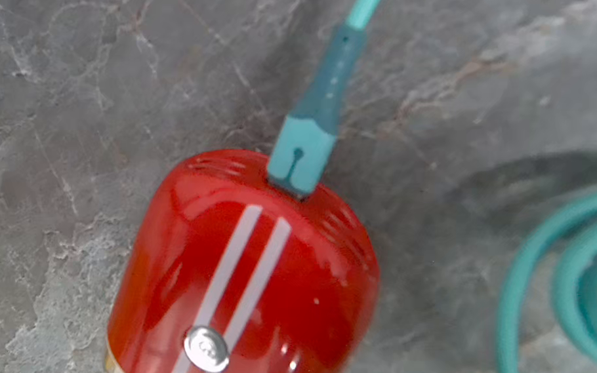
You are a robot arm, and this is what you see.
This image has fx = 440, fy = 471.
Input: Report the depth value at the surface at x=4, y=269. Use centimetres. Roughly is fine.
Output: Roughly 15 cm.
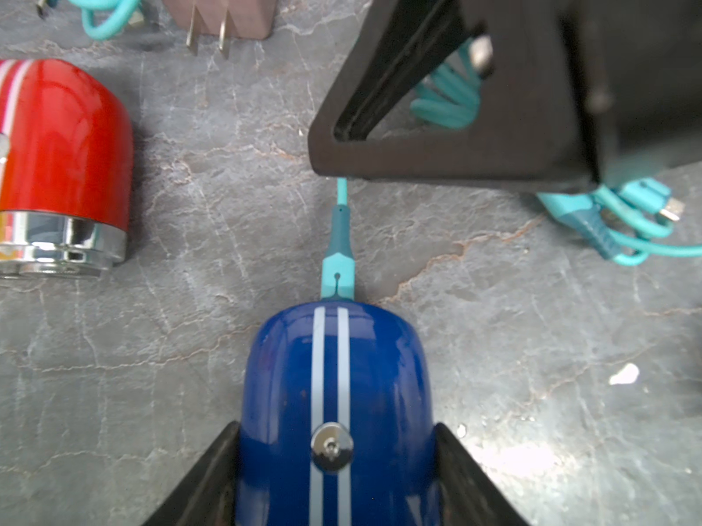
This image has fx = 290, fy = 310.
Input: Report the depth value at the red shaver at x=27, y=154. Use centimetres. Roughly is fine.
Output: Roughly 9 cm.
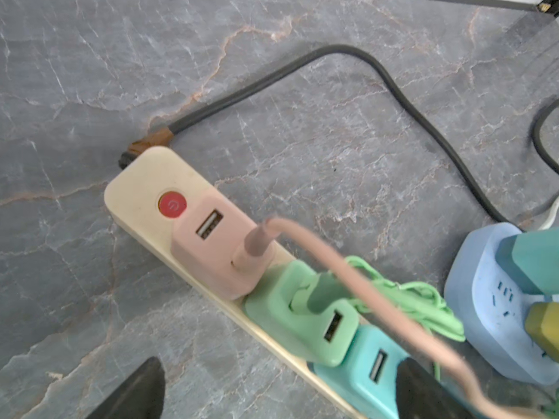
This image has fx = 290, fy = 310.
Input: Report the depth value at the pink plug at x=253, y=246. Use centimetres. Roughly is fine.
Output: Roughly 11 cm.
